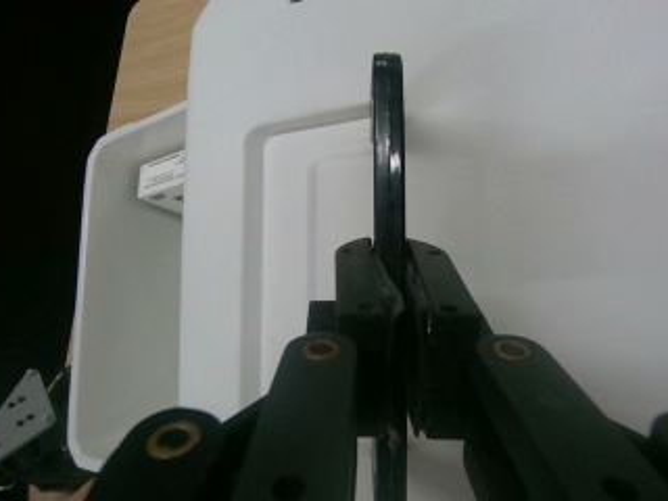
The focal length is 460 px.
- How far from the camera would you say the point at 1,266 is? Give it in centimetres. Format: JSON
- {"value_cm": 104.8}
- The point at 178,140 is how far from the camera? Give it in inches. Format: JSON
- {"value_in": 13.8}
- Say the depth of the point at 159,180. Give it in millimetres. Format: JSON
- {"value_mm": 358}
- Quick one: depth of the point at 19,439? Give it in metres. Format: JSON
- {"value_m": 0.344}
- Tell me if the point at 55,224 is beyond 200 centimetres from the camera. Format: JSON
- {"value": false}
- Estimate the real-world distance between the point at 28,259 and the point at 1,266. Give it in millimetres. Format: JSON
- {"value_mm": 57}
